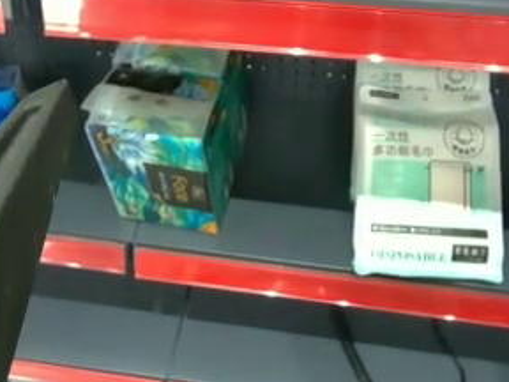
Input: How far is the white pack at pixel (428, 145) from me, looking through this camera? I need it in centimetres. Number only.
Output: 68.3
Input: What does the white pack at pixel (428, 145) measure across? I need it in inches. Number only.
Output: 6.2
